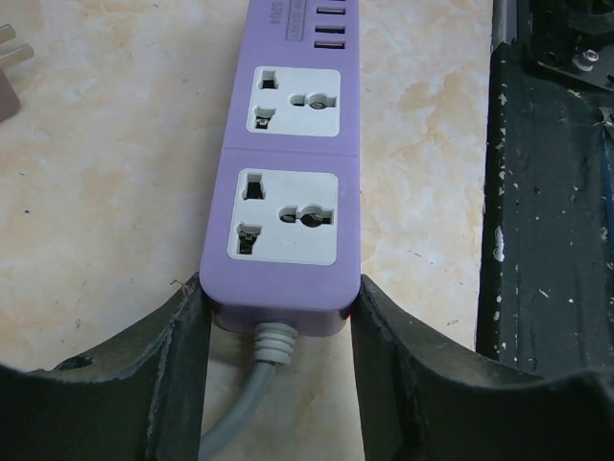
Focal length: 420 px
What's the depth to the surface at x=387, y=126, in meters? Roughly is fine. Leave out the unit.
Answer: 0.21
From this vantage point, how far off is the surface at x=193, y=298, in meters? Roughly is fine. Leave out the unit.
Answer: 0.11
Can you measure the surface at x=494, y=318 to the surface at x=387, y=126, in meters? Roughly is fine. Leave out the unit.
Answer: 0.10
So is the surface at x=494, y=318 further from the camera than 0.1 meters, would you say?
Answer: Yes
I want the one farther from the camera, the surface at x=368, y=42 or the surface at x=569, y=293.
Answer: surface at x=368, y=42
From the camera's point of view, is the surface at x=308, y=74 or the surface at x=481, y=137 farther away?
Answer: surface at x=481, y=137
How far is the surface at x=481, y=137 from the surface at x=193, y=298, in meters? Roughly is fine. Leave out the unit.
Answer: 0.18
